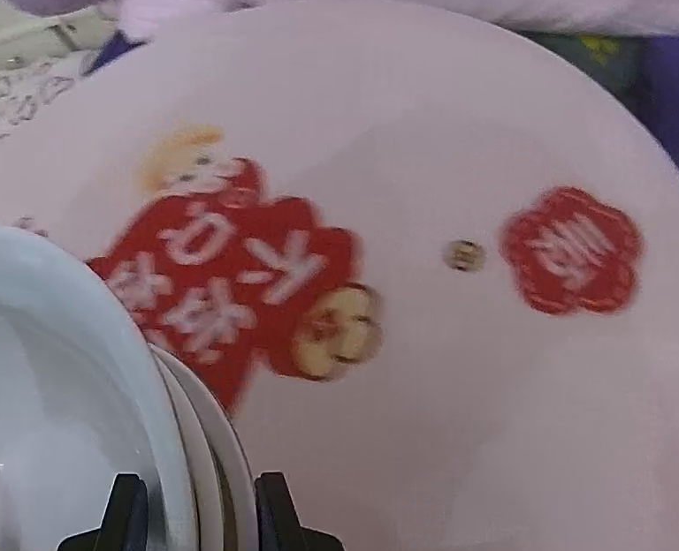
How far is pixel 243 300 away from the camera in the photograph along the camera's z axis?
0.279 meters

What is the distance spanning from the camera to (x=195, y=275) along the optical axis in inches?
11.60

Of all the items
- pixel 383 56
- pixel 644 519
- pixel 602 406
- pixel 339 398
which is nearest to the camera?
pixel 644 519

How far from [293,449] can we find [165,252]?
14.5 cm

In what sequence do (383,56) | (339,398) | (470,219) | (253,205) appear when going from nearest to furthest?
(339,398) < (470,219) < (253,205) < (383,56)

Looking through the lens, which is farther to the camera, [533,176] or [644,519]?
[533,176]

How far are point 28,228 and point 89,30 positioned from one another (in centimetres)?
105.2

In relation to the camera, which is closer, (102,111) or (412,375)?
(412,375)

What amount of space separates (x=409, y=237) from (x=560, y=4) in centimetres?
45.3

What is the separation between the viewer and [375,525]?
0.209 meters

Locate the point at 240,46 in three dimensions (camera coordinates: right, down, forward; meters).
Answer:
(-0.068, -0.182, 0.399)

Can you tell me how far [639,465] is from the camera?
19.5cm

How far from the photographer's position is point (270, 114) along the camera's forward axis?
34.8cm

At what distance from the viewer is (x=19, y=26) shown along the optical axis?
122.2 cm

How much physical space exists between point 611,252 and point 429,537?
0.516 ft

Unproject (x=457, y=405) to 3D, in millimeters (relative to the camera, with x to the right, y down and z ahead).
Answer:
(53, 54, 228)

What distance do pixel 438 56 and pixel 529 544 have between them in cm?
29.0

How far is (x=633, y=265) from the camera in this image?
0.239 metres

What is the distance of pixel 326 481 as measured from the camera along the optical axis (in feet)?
0.731

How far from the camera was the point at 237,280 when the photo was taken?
28.7cm

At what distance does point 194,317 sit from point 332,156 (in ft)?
0.405

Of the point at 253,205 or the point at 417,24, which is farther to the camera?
the point at 417,24

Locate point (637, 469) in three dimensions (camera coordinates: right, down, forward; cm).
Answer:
(13.1, 7.2, 19.4)
